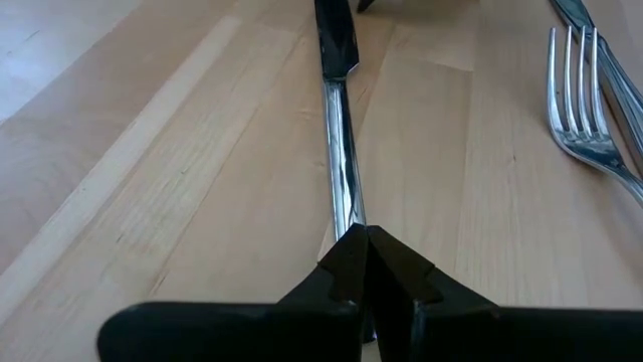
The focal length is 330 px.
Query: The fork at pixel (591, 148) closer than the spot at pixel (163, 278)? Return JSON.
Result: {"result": false}
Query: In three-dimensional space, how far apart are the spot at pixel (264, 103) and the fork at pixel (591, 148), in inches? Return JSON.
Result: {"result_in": 5}
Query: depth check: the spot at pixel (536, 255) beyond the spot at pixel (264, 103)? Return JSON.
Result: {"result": false}
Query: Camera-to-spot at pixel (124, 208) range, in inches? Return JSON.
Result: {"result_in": 4}
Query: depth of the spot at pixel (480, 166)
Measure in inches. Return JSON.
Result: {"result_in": 5}
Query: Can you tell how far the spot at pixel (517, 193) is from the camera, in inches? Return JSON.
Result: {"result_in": 5}
